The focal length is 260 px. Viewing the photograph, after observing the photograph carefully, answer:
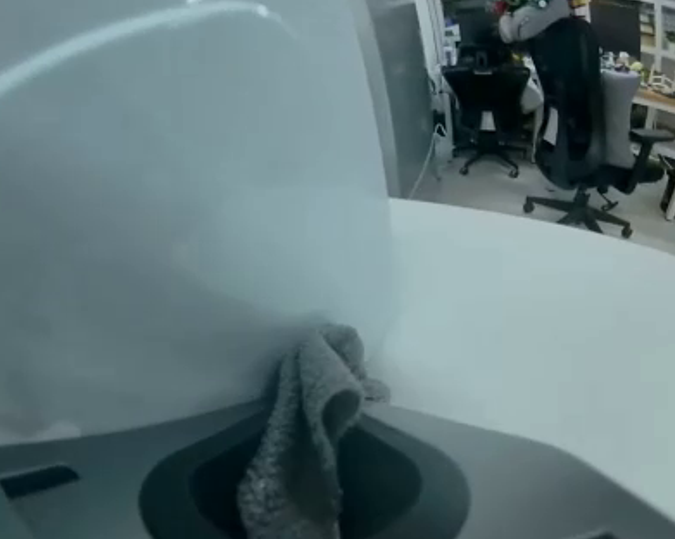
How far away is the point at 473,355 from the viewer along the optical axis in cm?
19.5

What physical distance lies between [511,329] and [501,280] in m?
0.056

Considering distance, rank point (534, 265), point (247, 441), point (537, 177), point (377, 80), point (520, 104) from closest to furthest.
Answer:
point (247, 441)
point (534, 265)
point (377, 80)
point (520, 104)
point (537, 177)

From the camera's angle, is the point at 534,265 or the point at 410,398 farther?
the point at 534,265

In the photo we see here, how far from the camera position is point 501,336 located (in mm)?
201

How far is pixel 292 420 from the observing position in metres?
0.085

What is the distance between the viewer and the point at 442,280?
255 millimetres

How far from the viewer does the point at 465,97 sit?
1.472 m

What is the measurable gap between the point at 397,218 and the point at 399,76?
31.9 cm

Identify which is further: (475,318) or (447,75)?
(447,75)

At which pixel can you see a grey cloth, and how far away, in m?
[301, 479], 0.078 m

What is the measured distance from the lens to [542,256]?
24.6cm

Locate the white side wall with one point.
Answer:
(102,175)

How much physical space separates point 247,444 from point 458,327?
0.647 ft

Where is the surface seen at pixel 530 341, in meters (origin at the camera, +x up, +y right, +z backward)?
(-0.059, 0.162, -0.190)

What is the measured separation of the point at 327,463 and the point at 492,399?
151 millimetres

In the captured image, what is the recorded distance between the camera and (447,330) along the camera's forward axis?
216 mm

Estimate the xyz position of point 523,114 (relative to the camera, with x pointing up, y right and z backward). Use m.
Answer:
(1.014, 1.261, -1.408)

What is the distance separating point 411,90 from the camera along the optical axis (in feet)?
1.706
